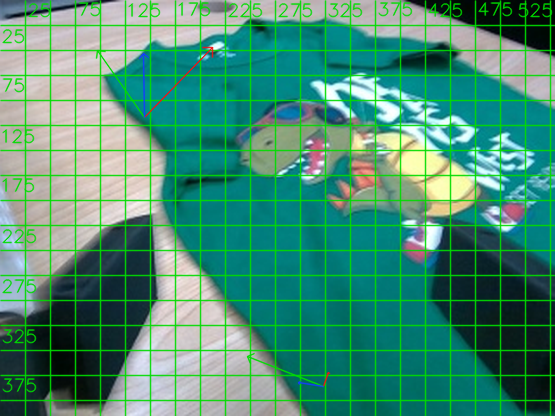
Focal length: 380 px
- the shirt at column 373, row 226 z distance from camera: 23.6 cm
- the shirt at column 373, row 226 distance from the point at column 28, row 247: 20.4 cm
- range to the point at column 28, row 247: 20.7 cm
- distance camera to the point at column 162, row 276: 20.1 cm
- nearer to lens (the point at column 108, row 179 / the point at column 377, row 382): the point at column 377, row 382
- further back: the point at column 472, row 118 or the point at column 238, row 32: the point at column 238, row 32
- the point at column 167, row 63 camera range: 36.6 cm
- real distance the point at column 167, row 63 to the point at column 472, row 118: 28.7 cm
